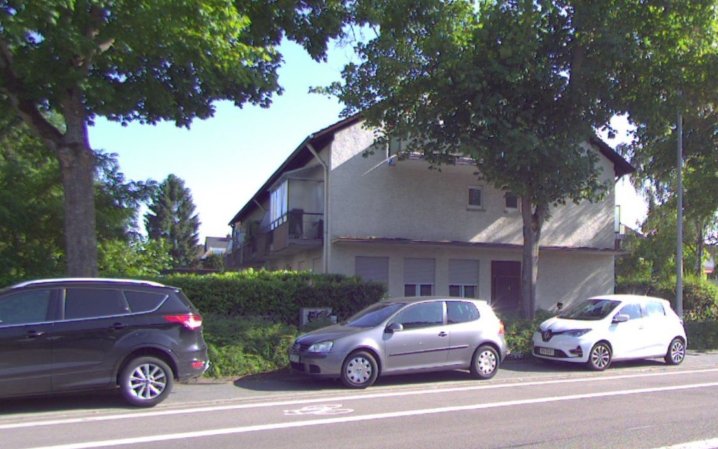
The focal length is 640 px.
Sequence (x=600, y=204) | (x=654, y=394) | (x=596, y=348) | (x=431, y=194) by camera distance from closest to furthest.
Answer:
(x=654, y=394) → (x=596, y=348) → (x=431, y=194) → (x=600, y=204)

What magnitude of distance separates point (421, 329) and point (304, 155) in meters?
16.9

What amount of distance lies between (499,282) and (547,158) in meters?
10.0

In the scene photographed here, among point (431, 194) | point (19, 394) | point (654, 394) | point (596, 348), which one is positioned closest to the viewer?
point (654, 394)

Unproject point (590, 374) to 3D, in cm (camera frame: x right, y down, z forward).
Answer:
(424, 263, 1110)

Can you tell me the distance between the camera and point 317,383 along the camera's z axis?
10.4m

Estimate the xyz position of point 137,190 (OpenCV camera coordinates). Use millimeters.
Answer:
(-5179, -727, 15912)

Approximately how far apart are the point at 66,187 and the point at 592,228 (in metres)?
20.0

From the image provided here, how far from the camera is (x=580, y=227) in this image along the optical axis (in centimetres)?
2534

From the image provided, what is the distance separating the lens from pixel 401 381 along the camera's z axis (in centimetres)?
1069

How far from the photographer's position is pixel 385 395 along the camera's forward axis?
8859 mm

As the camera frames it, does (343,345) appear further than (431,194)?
No

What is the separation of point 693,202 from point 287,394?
64.5 ft

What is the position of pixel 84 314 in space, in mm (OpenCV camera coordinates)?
(-3625, 1180, 8892)

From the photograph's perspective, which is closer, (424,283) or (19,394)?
(19,394)

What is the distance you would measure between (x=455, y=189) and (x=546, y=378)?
535 inches

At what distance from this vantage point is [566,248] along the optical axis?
2499 centimetres

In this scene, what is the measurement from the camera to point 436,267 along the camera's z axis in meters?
23.4

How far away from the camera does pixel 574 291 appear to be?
25017 millimetres

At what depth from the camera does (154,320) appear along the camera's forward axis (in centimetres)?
926

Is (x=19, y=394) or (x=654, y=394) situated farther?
(x=19, y=394)

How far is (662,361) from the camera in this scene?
44.3 ft

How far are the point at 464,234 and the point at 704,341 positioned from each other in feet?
30.6
